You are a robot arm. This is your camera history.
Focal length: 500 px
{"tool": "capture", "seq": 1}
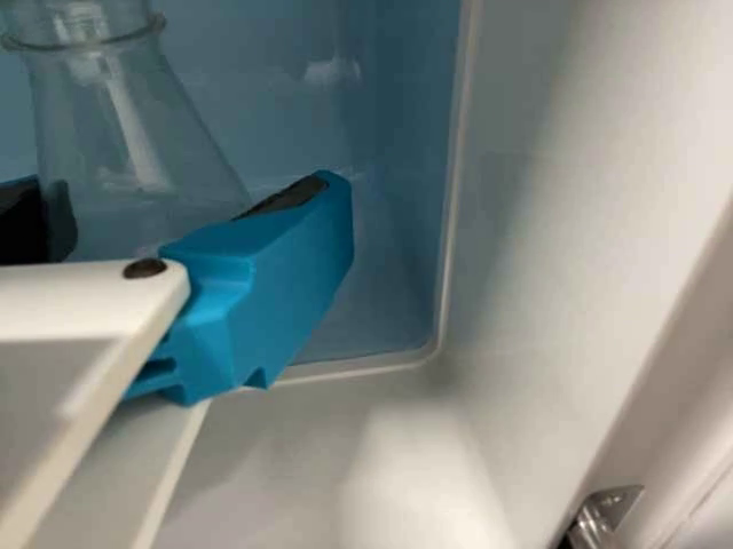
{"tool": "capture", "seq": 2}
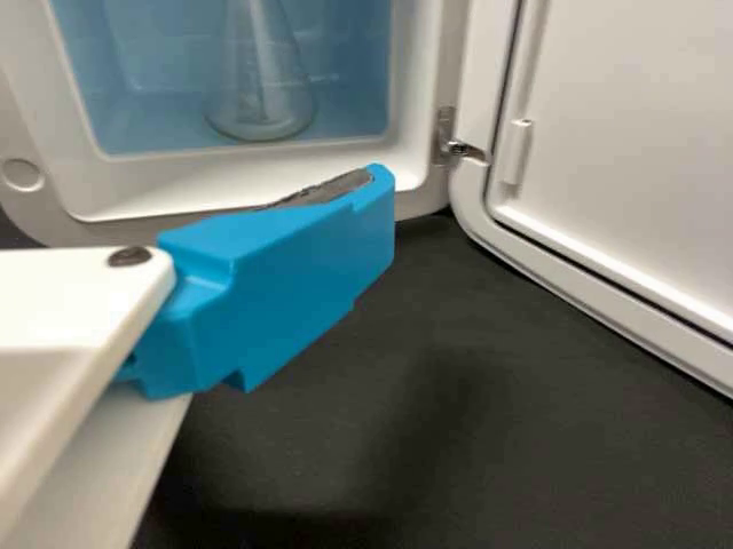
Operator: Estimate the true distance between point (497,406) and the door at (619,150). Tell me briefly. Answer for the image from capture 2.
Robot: roughly 0.125m
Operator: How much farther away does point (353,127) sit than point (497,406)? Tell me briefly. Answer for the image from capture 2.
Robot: 0.155m.
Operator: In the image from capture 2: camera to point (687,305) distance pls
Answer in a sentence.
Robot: That's 0.218m.
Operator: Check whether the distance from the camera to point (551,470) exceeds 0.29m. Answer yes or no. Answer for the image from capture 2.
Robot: no
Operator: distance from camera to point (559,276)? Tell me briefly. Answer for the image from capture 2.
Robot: Roughly 0.265m.
